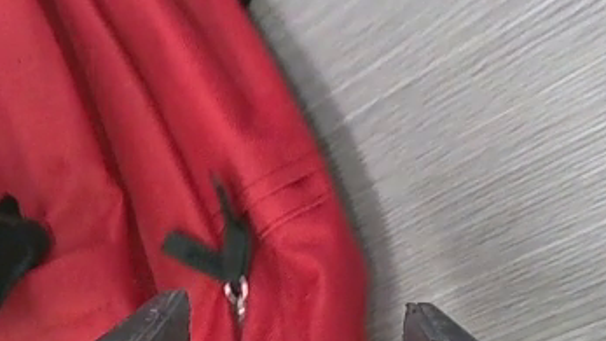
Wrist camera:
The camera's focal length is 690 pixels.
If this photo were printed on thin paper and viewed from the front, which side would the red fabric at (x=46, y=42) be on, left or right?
left
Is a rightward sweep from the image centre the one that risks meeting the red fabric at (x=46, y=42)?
no
